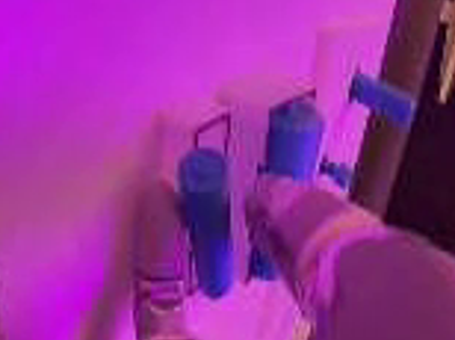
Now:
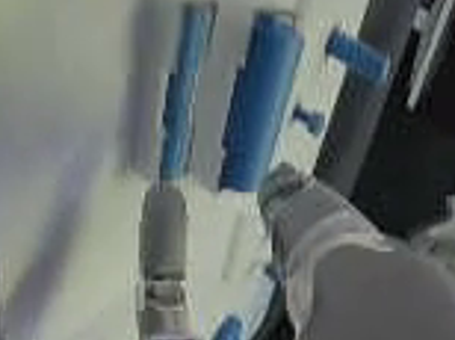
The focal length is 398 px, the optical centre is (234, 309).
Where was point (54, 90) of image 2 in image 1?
[72, 240]
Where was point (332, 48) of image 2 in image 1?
[354, 94]
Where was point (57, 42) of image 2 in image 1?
[69, 198]
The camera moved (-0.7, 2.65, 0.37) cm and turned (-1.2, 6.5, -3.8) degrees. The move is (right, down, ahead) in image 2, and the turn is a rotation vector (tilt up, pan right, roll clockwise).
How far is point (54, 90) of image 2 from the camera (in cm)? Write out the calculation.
Match in image 1: (72, 240)
Lens distortion: too large to triangulate
Depth: about 9.5 cm
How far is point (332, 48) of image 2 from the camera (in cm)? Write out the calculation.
Match in image 1: (354, 94)
Lens distortion: too large to triangulate
Depth: about 23.3 cm
